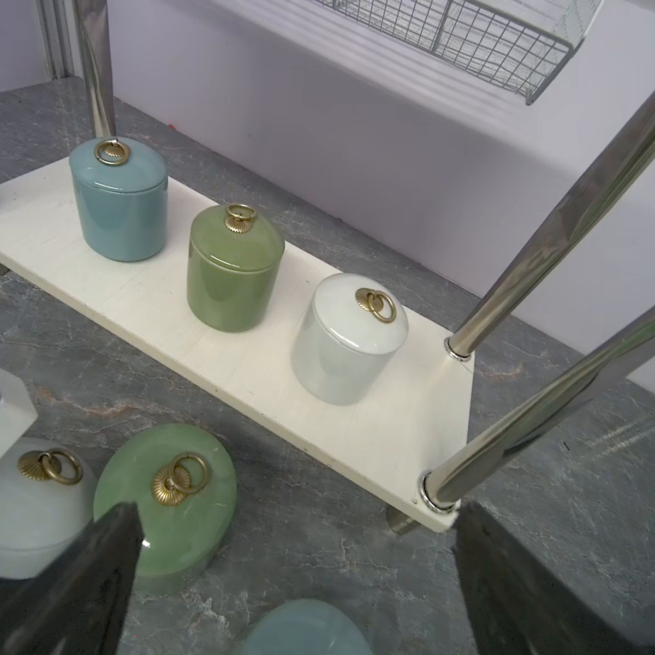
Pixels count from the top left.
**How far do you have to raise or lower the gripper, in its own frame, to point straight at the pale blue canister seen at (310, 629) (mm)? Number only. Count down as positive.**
145

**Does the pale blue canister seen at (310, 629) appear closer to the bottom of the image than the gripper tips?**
yes

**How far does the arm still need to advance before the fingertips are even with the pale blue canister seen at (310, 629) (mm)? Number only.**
47

